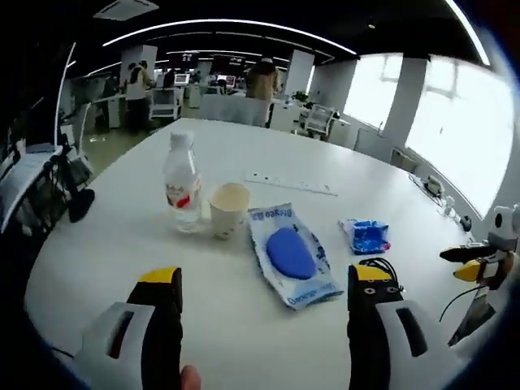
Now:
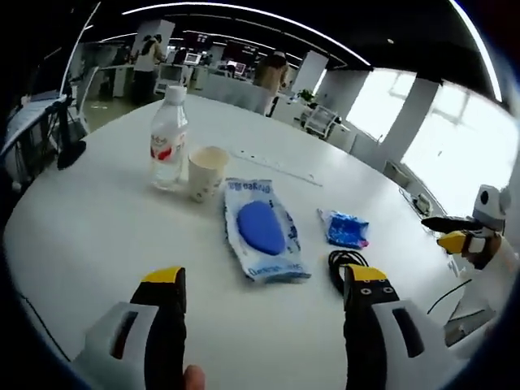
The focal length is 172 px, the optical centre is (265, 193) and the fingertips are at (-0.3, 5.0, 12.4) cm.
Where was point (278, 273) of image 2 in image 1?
[316, 297]
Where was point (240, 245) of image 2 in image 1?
[274, 277]
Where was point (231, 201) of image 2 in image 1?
[257, 233]
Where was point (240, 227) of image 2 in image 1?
[271, 259]
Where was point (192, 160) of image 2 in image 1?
[214, 204]
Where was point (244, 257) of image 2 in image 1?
[282, 288]
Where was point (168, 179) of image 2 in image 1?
[189, 221]
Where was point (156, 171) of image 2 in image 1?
[175, 215]
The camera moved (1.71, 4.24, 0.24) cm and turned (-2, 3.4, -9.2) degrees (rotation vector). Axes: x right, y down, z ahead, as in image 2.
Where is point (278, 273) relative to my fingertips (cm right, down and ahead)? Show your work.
In image 1: (316, 297)
Lens distortion: too large to triangulate
Estimated depth: about 20.9 cm
Right of the camera: about 1.8 cm
Down from the camera: about 10.5 cm
From the fingertips = (right, down, depth) - fingertips = (1.8, 10.5, 20.9) - (-0.3, 5.0, 12.4) = (2.1, 5.5, 8.5) cm
Would closing now pinch that exact spot? no
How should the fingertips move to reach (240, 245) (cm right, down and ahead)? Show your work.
In image 1: (274, 277)
Lens distortion: too large to triangulate
Estimated depth: about 23.9 cm
Right of the camera: about -3.6 cm
Down from the camera: about 7.6 cm
From the fingertips = (right, down, depth) - fingertips = (-3.6, 7.6, 23.9) - (-0.3, 5.0, 12.4) = (-3.3, 2.6, 11.5) cm
Would closing now pinch that exact spot? no
